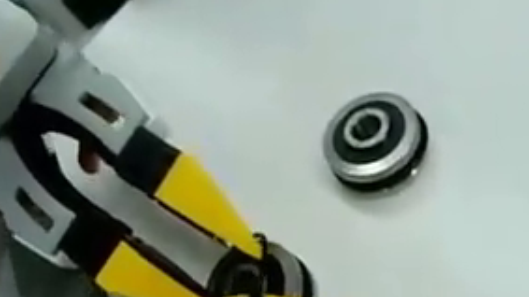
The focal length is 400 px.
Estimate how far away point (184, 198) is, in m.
0.141
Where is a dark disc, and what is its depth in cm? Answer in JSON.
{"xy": [378, 139], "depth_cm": 14.8}
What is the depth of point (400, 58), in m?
0.198
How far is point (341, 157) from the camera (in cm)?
15.6
